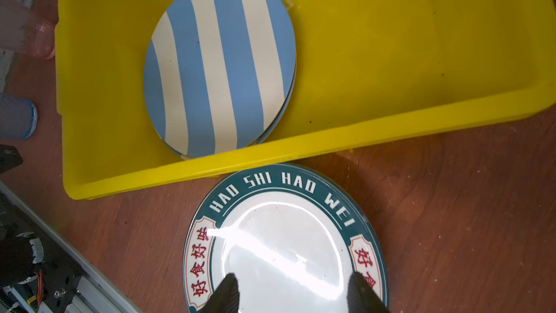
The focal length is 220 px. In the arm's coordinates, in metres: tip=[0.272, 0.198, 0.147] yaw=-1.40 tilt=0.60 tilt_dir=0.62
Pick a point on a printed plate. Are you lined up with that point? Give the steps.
Printed plate: at (286, 256)
Where the gripper would land if it went straight down: (326, 224)
Gap right in the picture: about -0.042 m
Gap up in the picture: about -0.034 m
Picture right, in the arm's axes = (cos(yaw), sin(yaw)) = (cos(-1.40), sin(-1.40)) = (0.170, -0.985)
Picture up, in the arm's axes = (-sin(yaw), cos(yaw)) = (0.985, 0.170)
Move = gap right * picture right + gap up * picture up = -0.042 * (0.170, -0.985) + (-0.034) * (0.985, 0.170) = (-0.041, 0.036) m
New position = tip + move = (0.272, 0.198) + (-0.041, 0.036) = (0.231, 0.234) m
Length of the move = sqrt((-0.041)^2 + 0.036^2) = 0.055 m
Lined up (within 0.02 m)? 0.055 >= 0.02, so no
